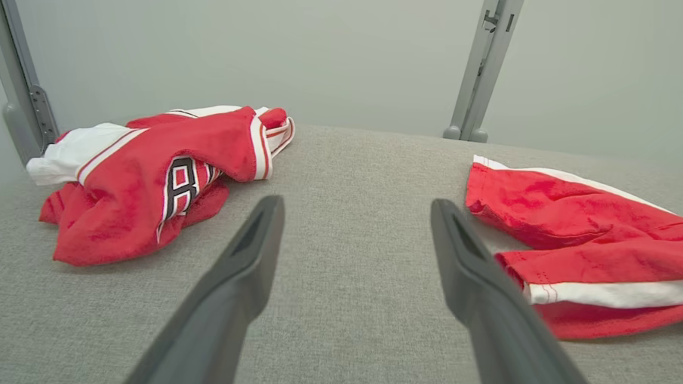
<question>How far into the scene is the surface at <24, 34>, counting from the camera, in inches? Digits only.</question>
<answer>30.2</answer>
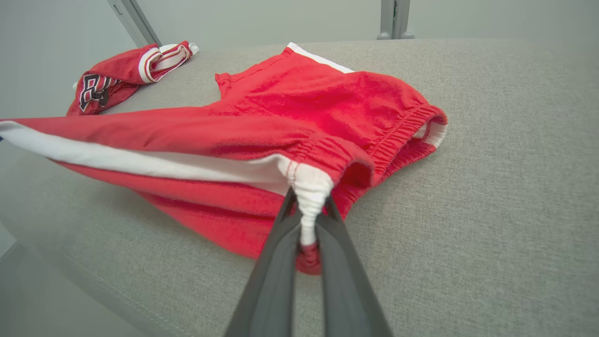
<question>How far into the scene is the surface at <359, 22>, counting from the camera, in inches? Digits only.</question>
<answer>27.5</answer>
